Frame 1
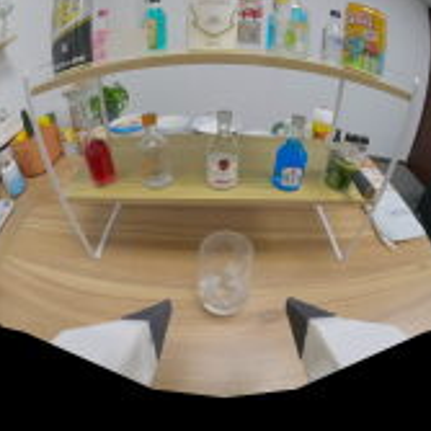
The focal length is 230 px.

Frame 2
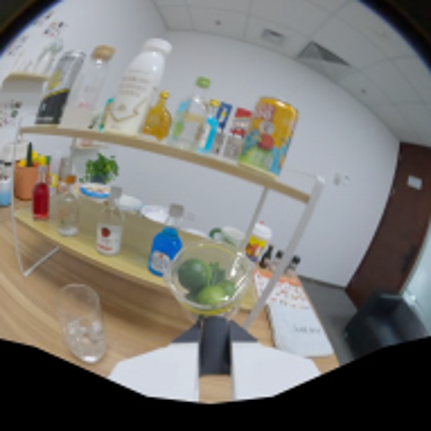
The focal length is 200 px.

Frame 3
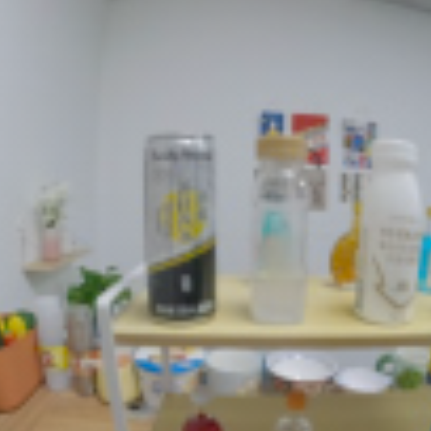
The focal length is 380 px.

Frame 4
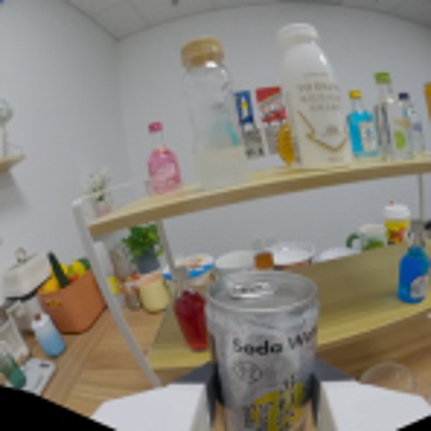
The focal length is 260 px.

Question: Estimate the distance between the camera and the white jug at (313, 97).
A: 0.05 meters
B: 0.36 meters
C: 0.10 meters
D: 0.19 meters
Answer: D

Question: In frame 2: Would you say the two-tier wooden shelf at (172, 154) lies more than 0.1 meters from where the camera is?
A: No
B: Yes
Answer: B

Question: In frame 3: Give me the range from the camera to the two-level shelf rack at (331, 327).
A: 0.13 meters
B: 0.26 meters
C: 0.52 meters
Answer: B

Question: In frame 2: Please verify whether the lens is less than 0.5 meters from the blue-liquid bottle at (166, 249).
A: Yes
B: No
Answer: A

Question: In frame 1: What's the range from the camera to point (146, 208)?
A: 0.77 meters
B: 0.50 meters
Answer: B

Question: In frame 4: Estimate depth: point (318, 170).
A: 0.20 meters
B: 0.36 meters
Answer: A

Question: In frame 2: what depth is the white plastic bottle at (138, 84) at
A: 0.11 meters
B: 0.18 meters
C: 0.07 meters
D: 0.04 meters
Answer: B

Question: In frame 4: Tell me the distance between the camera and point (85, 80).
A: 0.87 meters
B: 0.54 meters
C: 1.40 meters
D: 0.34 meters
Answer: C

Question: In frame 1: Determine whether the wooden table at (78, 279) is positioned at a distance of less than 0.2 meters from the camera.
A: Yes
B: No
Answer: B

